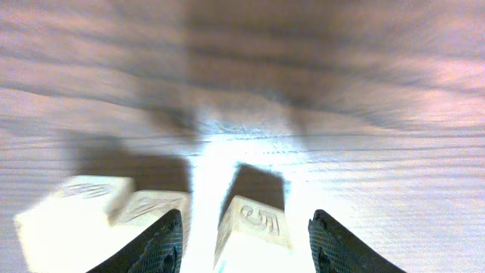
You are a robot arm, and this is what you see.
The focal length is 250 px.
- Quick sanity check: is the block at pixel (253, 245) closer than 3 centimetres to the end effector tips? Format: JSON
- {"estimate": true}
